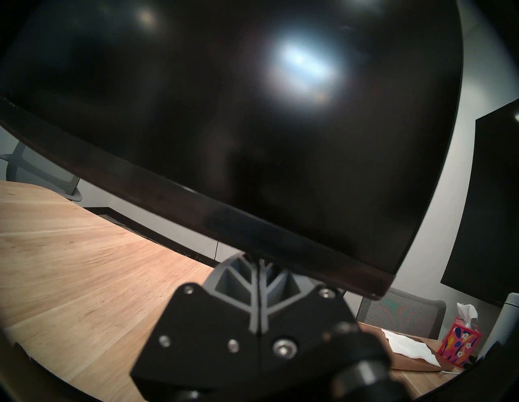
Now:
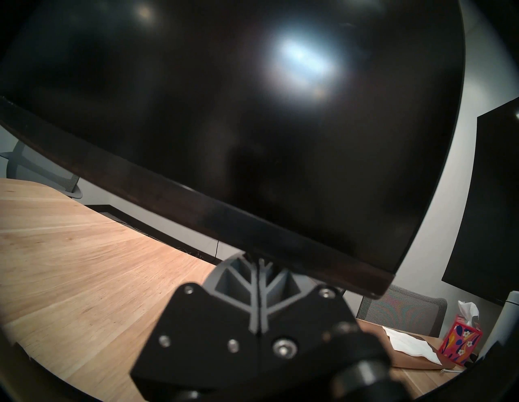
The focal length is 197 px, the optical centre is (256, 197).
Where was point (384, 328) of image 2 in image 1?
[383, 331]
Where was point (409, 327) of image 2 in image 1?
[408, 329]
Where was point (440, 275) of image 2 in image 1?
[439, 277]
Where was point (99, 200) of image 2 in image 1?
[98, 203]
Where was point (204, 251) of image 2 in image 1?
[204, 254]
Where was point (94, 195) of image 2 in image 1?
[94, 197]
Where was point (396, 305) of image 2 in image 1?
[395, 308]
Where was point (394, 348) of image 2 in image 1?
[393, 350]
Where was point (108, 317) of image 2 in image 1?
[110, 320]
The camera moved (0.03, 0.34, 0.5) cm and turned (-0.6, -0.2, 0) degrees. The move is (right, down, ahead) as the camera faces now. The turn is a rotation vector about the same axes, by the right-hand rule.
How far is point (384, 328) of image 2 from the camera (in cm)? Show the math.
Match in image 1: (383, 331)
Lens distortion: too large to triangulate
Depth ≈ 51.0 cm
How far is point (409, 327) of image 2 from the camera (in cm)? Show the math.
Match in image 1: (408, 329)
Lens distortion: too large to triangulate
Depth ≈ 59.5 cm
